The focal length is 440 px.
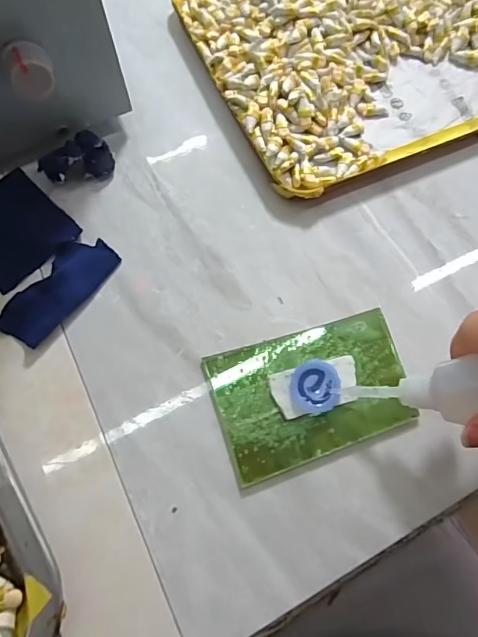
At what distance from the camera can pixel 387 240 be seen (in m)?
0.272

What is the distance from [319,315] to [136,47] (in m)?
0.234

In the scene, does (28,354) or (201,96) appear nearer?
(28,354)

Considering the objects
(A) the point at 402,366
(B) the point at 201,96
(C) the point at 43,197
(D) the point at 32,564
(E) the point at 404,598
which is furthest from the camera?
(E) the point at 404,598

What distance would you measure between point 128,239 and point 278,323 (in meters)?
0.104

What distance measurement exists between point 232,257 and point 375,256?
0.292ft

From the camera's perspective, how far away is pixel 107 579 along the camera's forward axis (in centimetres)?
21.9

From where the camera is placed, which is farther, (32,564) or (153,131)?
(153,131)

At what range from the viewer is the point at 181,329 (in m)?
0.254

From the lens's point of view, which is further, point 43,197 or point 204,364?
point 43,197

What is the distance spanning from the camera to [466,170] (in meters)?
0.288

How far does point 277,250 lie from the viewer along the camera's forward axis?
0.270 meters

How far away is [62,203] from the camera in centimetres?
27.6

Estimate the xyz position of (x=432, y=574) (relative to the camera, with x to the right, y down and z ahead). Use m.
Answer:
(0.158, 0.207, 0.360)

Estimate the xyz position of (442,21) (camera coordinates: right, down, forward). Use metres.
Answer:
(0.150, -0.219, 0.308)

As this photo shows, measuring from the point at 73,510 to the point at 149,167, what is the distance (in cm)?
20.2

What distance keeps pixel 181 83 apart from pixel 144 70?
28 millimetres

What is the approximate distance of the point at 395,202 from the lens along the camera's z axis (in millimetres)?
280

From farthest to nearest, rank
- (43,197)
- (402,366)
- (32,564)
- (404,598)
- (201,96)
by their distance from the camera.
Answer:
(404,598), (201,96), (43,197), (402,366), (32,564)

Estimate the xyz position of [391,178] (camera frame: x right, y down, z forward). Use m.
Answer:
(0.101, -0.093, 0.284)

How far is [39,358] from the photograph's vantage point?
250mm

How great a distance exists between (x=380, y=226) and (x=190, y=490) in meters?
0.191

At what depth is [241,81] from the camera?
28.7cm
